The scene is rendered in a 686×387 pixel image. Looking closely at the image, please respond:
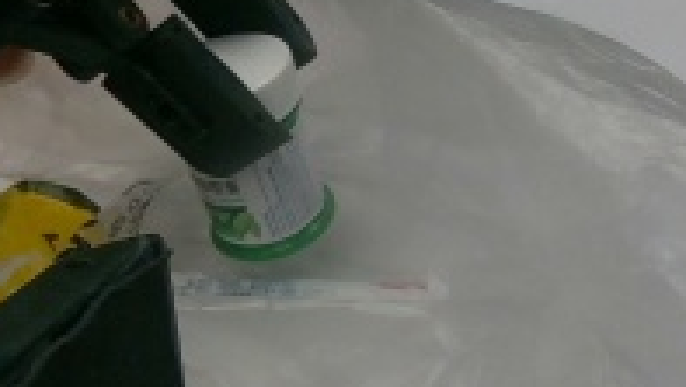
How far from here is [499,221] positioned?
0.261 m

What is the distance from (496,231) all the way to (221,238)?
3.59 inches

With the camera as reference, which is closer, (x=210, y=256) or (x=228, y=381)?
(x=228, y=381)

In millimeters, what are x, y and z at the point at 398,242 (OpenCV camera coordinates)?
(20, 17, 261)

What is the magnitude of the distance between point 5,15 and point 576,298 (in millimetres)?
166

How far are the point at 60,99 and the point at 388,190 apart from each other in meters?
0.152

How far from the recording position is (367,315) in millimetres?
227

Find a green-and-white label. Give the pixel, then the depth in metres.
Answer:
(259, 179), 0.221 metres

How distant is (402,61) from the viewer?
366 millimetres

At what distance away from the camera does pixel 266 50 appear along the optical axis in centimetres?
21.5

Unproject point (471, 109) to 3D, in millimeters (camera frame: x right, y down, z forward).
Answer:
(56, -36, 324)

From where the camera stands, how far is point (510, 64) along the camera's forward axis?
1.095ft

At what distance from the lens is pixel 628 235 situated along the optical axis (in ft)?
0.796

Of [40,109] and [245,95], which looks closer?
[245,95]

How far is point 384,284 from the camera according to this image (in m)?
0.241

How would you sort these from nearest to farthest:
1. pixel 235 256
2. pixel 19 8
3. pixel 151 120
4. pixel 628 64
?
pixel 19 8 < pixel 151 120 < pixel 235 256 < pixel 628 64

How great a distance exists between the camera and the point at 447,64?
353 millimetres
